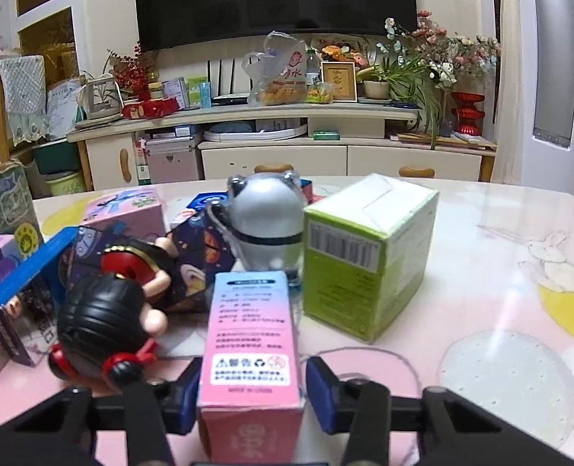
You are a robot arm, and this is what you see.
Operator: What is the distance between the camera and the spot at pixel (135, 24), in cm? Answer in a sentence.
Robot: The spot at pixel (135, 24) appears at a camera distance of 125.0 cm.
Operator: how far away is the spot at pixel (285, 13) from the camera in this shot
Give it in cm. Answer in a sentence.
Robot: Measured from the camera, the spot at pixel (285, 13) is 119.4 cm away.
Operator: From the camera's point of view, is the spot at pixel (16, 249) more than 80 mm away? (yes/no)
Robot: Yes
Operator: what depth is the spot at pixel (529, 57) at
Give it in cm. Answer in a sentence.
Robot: From where the picture was taken, the spot at pixel (529, 57) is about 89.9 cm away.
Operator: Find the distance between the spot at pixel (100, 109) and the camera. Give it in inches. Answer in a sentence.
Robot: The camera is separated from the spot at pixel (100, 109) by 49.6 in.
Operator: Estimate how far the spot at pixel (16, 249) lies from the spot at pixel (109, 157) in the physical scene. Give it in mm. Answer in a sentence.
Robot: The distance from the spot at pixel (109, 157) to the spot at pixel (16, 249) is 1229 mm.
